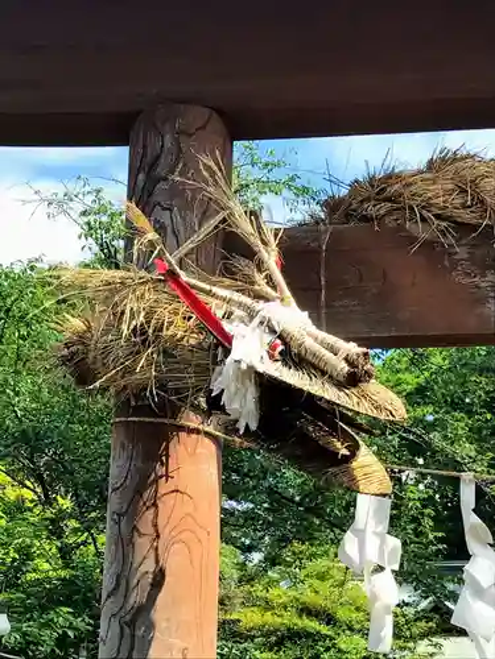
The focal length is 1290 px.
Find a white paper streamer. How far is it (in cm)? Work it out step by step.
Pixel: (372, 554)
Endpoints: (366, 494), (384, 653)
Span in pixels = sqrt((384 - 366)^2 + (653 - 494)^2) = 160 px
Physical span ≈ 42.0 cm
Depth = focal length * physical span / span in pixels = 1290 * 42.0 / 160 = 338.6 cm
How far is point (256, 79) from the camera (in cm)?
358.3
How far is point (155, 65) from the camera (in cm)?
363.3
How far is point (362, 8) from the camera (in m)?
3.621
